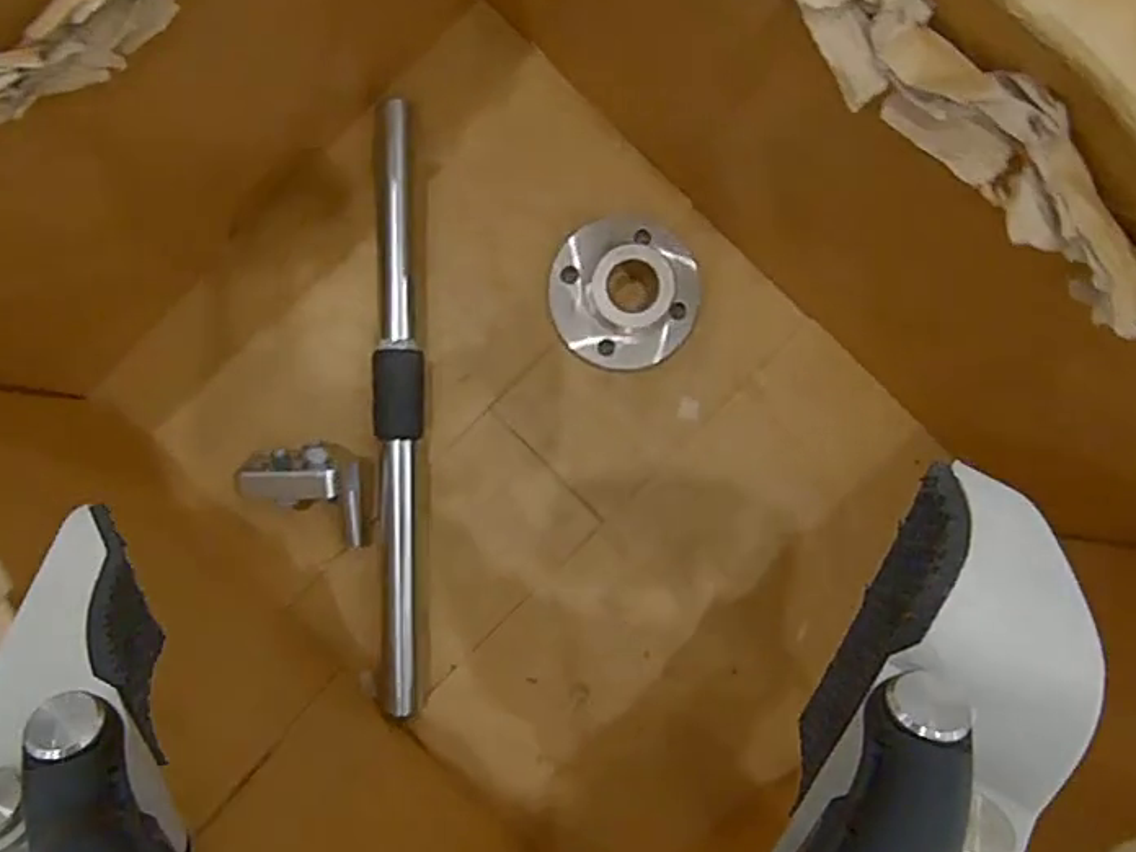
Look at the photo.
the round flange aperture needed: 5.8 centimetres.
dist the steel rod at pixel (402, 405) to the small bracket at pixel (306, 482): 4.4 centimetres.
